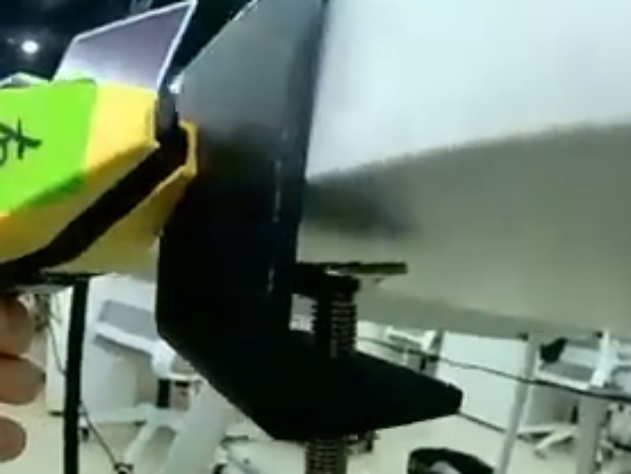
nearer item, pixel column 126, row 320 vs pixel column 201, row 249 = pixel column 201, row 249
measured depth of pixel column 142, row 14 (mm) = 793
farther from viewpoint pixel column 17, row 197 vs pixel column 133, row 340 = pixel column 133, row 340
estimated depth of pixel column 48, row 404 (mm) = 1650
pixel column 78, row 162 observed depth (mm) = 63
